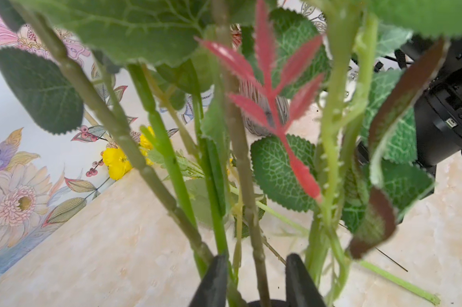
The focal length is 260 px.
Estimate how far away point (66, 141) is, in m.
0.478
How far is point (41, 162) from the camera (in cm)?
45.4
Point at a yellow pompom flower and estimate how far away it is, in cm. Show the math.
Location: (115, 160)
Edges: (106, 148), (123, 175)
Size in the image = √((123 - 106)² + (175 - 148)²) = 32 px
Physical size ≈ 6.2 cm
Distance from the camera = focal length × physical size / size in the image = 260 × 6.2 / 32 = 50.4 cm
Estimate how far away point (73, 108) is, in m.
0.090
